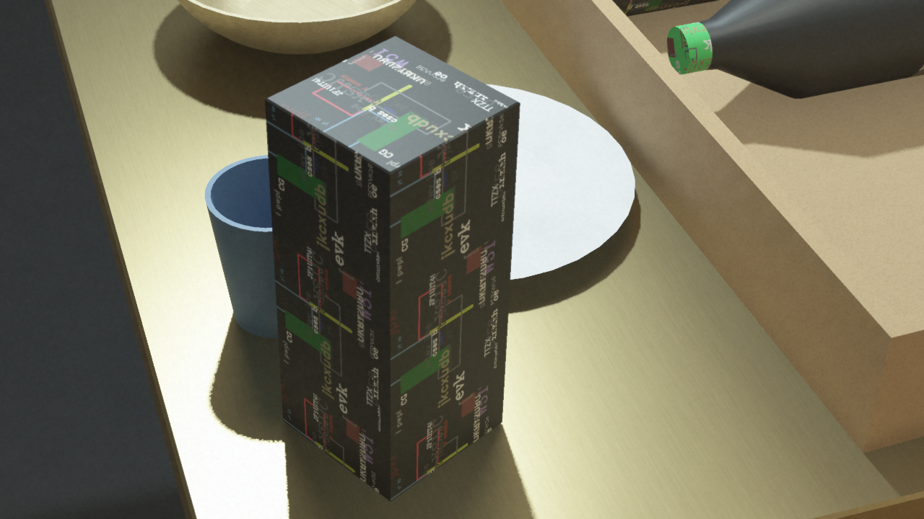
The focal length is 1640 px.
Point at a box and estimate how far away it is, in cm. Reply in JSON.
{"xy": [392, 259], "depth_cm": 68.4}
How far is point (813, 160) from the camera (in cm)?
100.3
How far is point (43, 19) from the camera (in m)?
2.83
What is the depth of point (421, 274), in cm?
70.5
